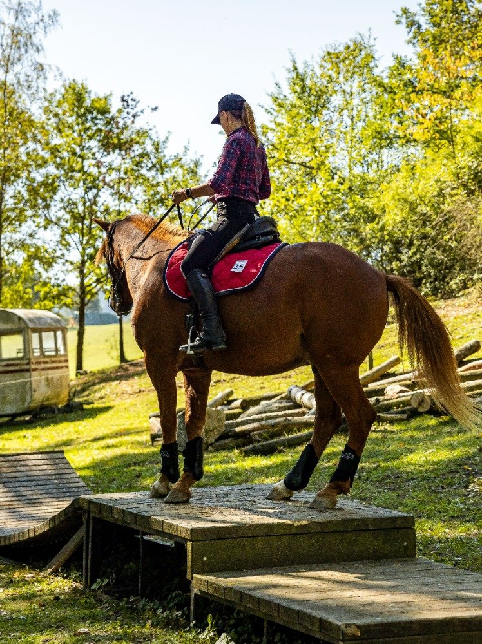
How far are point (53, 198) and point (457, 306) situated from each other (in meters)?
17.9

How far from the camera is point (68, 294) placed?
3278 centimetres

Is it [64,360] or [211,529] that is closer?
[211,529]

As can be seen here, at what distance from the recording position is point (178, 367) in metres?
6.27

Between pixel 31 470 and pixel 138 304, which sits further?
pixel 31 470

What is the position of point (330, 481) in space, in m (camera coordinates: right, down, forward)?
(0.68, 1.20, 5.81)

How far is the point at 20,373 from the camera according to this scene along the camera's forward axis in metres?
22.2

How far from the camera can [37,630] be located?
5.15 m

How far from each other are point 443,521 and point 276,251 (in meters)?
3.27

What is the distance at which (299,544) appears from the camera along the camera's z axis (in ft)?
17.0

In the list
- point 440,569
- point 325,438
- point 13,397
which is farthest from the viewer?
point 13,397

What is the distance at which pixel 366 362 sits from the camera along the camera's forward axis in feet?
66.1

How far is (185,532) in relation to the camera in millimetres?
4914

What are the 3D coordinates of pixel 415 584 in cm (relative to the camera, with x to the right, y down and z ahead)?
(100, 151, 443)

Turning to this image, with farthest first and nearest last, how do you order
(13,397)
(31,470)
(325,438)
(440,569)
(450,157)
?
(450,157), (13,397), (31,470), (325,438), (440,569)

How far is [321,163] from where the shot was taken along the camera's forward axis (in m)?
23.4

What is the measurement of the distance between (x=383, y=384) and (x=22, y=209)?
21513 mm

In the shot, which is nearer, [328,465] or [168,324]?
[168,324]

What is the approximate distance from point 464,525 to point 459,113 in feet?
85.0

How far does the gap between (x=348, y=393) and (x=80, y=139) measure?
94.7 ft

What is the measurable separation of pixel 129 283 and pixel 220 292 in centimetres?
133

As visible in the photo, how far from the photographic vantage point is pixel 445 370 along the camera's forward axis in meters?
5.71

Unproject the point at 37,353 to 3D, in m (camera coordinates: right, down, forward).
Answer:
(-6.02, 0.92, 22.81)
